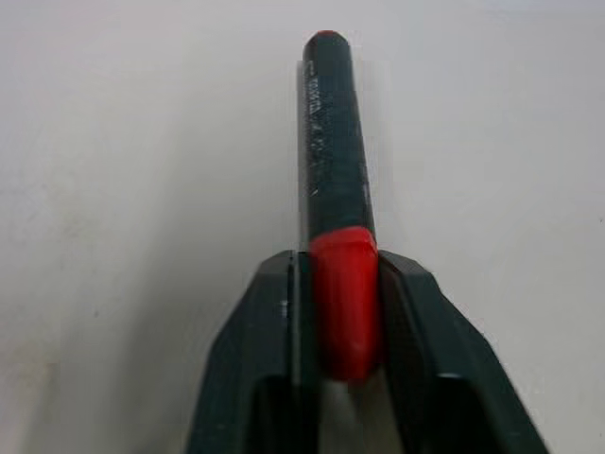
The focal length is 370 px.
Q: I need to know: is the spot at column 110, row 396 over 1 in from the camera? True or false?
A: True.
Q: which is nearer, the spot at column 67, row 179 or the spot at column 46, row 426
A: The spot at column 46, row 426.
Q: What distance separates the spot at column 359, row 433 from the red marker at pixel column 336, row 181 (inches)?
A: About 2.4 in.
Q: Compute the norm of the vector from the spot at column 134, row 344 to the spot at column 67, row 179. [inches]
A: About 2.2 in.
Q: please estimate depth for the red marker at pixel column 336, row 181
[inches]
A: About 3.8 in.
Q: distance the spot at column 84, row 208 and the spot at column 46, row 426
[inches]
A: About 2.3 in.
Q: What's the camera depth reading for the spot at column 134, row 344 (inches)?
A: About 3.7 in.
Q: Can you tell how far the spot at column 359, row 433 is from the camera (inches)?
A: About 3.3 in.
